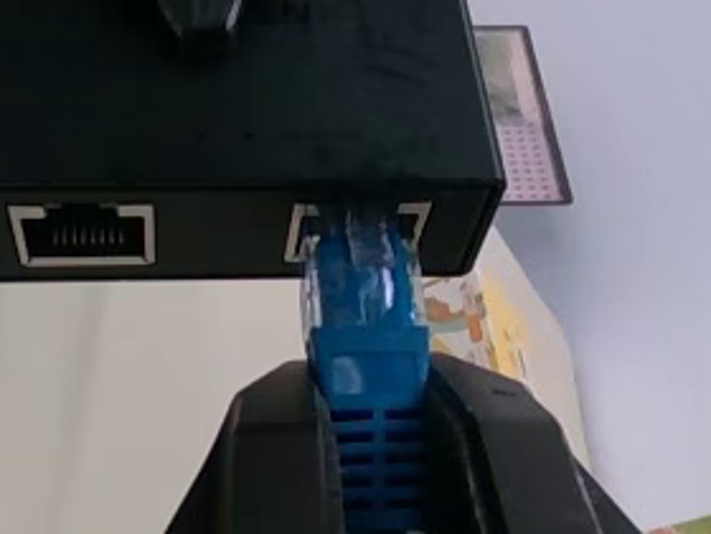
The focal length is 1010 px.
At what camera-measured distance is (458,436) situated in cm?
8.1

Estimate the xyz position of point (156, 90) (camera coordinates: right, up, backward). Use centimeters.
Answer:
(-2.2, 1.9, -10.8)

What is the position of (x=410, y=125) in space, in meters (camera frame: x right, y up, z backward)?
(0.006, 0.015, -0.111)

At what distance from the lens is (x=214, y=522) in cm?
7.1

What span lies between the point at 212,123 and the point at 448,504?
4.9 cm

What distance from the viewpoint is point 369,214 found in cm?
10.7

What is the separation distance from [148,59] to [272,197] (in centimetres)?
2.1

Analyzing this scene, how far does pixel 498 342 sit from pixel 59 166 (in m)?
0.379

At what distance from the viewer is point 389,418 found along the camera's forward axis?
92 mm

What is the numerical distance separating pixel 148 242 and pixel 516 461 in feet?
0.179

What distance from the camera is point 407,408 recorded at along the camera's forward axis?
0.093 m

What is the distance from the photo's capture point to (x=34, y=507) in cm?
23.2

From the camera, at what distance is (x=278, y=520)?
0.068 m

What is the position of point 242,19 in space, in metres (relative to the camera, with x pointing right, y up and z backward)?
(-0.013, 0.028, -0.114)

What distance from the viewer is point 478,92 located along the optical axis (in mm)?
116

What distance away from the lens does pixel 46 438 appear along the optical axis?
0.246 metres

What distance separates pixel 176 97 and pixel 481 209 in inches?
1.41

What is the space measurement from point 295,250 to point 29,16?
0.040 metres
